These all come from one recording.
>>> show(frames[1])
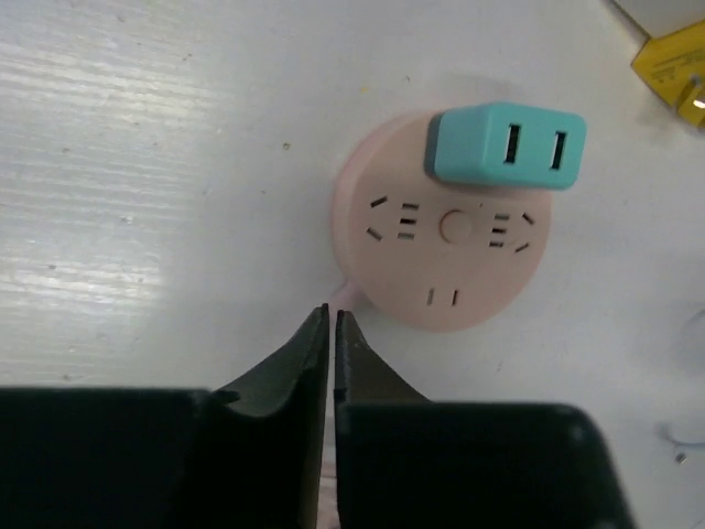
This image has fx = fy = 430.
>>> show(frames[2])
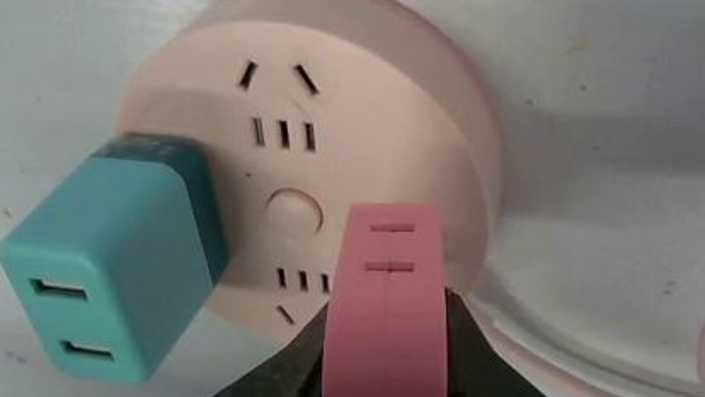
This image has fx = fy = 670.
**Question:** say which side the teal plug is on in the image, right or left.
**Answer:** Left

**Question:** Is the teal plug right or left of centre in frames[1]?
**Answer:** Right

